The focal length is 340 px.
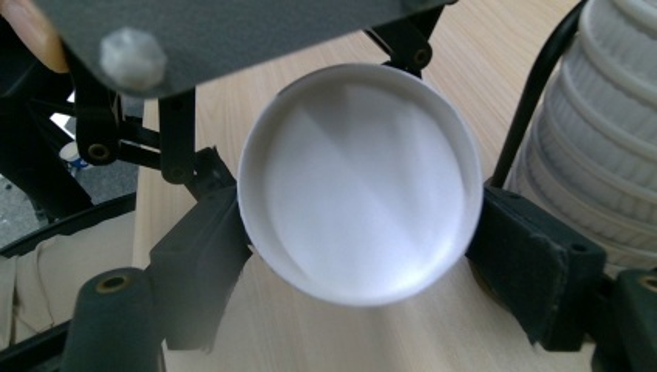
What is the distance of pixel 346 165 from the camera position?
0.08 meters

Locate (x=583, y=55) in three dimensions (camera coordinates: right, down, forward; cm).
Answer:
(7.9, -4.0, 10.3)

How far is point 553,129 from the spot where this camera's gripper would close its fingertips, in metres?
0.08

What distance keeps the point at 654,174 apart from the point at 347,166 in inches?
3.47

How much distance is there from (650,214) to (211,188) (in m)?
0.14

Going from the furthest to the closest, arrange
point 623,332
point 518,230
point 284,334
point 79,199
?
point 79,199, point 284,334, point 518,230, point 623,332

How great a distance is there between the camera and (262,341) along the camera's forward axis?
7.56 inches

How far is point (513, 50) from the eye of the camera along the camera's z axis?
0.30 m

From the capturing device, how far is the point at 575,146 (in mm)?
111

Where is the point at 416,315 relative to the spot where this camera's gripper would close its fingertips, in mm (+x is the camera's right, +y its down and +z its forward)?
(41, 66, 75)

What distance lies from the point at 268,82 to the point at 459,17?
0.666ft

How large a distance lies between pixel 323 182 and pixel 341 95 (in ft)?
0.07

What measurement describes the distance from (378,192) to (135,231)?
0.23m

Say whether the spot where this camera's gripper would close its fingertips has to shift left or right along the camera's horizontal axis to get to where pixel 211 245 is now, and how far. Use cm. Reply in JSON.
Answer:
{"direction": "left", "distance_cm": 3.4}

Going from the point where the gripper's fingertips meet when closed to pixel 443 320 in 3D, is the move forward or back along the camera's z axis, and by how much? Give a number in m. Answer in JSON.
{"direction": "forward", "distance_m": 0.072}

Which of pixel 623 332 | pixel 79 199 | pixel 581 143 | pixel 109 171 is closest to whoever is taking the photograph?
pixel 623 332

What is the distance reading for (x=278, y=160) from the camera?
8.2 cm

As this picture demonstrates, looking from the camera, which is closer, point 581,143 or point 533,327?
point 533,327

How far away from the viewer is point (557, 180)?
12.4 cm

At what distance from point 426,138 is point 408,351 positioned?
140mm

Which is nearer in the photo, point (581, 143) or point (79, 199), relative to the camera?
point (581, 143)

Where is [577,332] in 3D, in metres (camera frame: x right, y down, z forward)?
(0.051, 0.030, 0.068)

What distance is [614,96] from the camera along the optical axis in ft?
0.31

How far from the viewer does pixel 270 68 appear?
1.121ft

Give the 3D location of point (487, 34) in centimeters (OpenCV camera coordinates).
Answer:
(15.1, -14.2, 31.5)

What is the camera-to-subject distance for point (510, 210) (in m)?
0.08

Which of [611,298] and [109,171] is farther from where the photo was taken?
[109,171]
